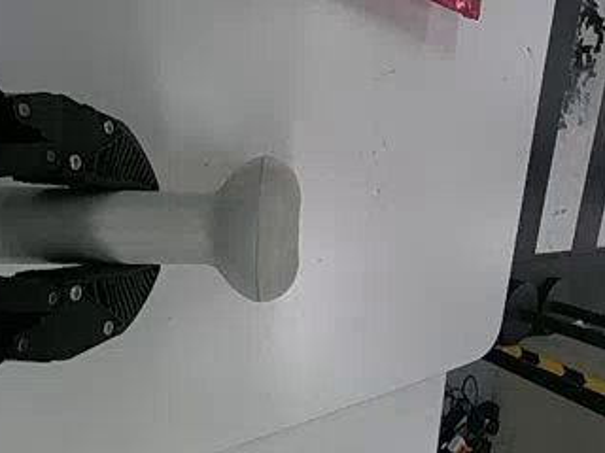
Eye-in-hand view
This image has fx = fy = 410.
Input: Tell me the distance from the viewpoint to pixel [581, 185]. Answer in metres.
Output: 2.246 metres.
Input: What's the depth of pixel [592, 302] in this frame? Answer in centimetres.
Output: 266.1 centimetres.
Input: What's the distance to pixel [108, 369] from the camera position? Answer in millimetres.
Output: 223 millimetres.
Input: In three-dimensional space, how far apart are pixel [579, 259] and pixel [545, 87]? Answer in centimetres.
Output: 111.9 centimetres.
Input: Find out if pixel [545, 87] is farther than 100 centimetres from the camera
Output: Yes.
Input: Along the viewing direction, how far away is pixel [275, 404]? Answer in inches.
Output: 11.7 inches.
